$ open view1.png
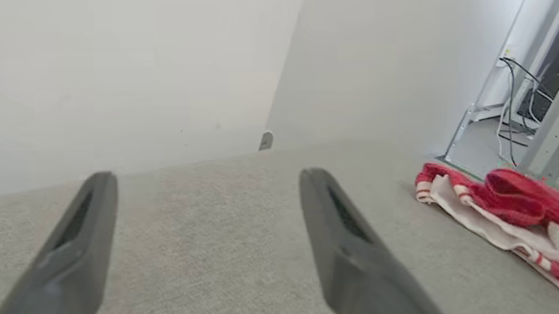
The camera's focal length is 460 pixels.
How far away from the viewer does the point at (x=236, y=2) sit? around 56.5 cm
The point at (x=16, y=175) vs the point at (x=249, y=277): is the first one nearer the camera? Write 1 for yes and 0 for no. 0
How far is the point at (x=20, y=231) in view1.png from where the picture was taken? around 28.2 cm
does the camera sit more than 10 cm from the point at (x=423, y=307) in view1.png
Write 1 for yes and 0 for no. 0
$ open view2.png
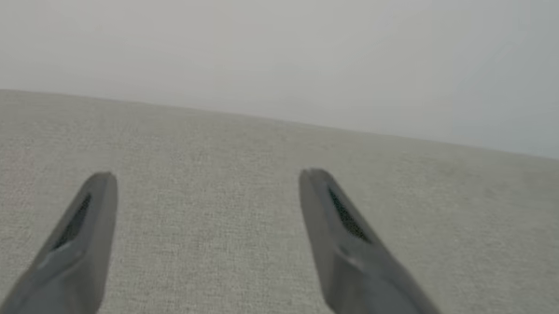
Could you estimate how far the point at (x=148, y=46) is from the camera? around 62.9 cm
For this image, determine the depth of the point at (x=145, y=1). around 59.7 cm
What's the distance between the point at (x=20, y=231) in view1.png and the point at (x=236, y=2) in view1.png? around 39.1 cm
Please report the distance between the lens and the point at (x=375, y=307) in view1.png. around 7.7 cm
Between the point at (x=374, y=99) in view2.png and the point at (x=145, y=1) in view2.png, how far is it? around 37.1 cm
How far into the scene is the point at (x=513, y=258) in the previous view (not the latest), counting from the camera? around 42.4 cm
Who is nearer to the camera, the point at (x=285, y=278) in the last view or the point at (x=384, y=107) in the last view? the point at (x=285, y=278) in the last view
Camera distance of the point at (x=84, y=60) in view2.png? around 62.8 cm
